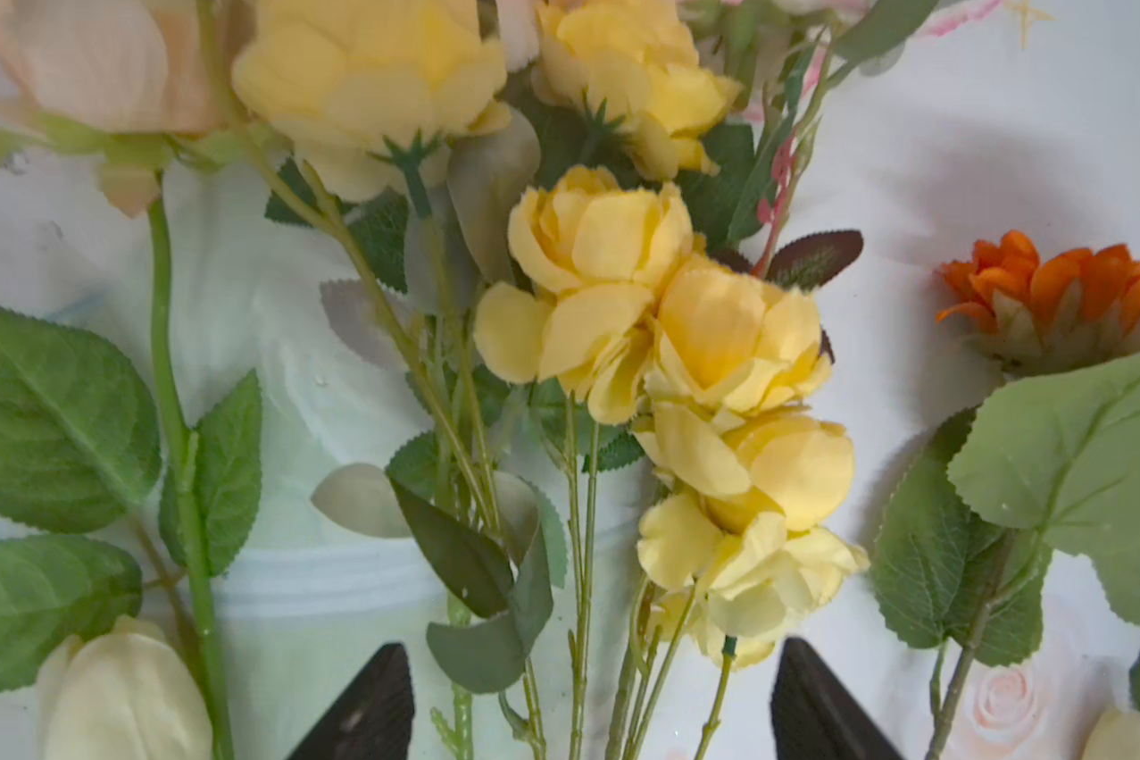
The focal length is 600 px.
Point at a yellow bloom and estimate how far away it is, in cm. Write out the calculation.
Location: (620, 56)
Endpoints: (549, 3), (711, 128)
Size in the image = √((711 − 549)² + (128 − 3)²) = 205 px
True size ≈ 5.5 cm
Depth = focal length × true size / size in the image = 600 × 5.5 / 205 = 16.1 cm
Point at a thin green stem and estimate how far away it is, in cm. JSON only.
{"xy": [180, 439], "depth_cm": 15.9}
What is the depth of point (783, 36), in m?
0.18
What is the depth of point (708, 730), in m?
0.18
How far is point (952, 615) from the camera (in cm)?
21.7
